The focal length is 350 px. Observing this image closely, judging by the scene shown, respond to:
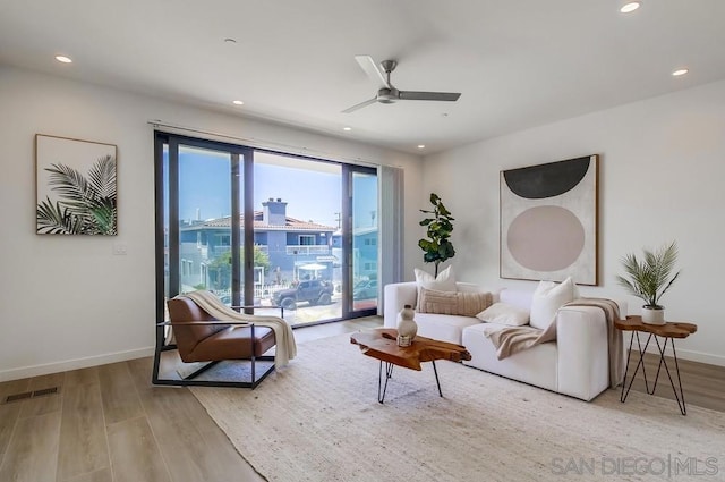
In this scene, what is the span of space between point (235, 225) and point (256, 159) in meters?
1.00

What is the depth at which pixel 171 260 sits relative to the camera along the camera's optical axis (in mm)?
3977

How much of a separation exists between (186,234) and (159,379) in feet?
5.54

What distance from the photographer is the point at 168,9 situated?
233 centimetres

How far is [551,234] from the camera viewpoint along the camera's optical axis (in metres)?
4.63

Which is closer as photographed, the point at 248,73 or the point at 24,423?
the point at 24,423

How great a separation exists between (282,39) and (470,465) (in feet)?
10.4

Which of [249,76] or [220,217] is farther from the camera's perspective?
[220,217]

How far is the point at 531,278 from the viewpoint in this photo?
4.85 metres

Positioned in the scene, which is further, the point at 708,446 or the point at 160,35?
the point at 160,35

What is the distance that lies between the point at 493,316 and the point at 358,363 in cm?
148

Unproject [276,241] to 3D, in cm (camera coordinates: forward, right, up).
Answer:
(502, -124, 0)

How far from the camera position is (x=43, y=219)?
128 inches

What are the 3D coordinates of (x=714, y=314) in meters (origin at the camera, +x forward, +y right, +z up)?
(3.48, 3.55, -0.74)

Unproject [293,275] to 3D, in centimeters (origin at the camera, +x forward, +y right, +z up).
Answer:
(524, -104, -52)

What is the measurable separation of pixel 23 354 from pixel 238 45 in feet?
11.1

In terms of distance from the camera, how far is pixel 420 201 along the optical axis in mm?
6496

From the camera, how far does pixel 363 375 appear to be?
319 centimetres

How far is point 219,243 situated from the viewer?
171 inches

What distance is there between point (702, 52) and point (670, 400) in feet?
9.35

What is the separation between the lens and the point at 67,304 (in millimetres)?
3373

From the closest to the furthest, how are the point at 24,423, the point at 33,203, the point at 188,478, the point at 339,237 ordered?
the point at 188,478 < the point at 24,423 < the point at 33,203 < the point at 339,237

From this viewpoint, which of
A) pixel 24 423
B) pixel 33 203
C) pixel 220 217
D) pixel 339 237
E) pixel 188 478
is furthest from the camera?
pixel 339 237
